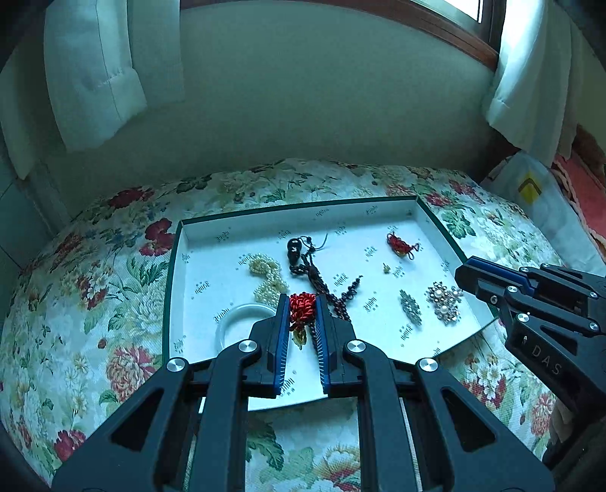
Depth estimate for pixel 222,140, please. I need it in centimetres.
42.6

Find the flowered bedspread. Give the pixel, then the depth in centimetres. It may not be in the frame, in which case answer "missing".
114,303, 20.4 cm

Who's farther from the camera here, the red knot located at 302,310 or pixel 240,200? It may not be in the frame, in which case answer "missing".
pixel 240,200

Locate a red pendant and estimate the distance from the camera (centimetres). It may not be in the frame, in which case answer "missing".
400,244, 27.2 cm

Point to the tray. It may not be in the frame, in which case answer "missing".
212,242

Give me the range from the camera to pixel 309,83. I need it in centimetres.
38.4

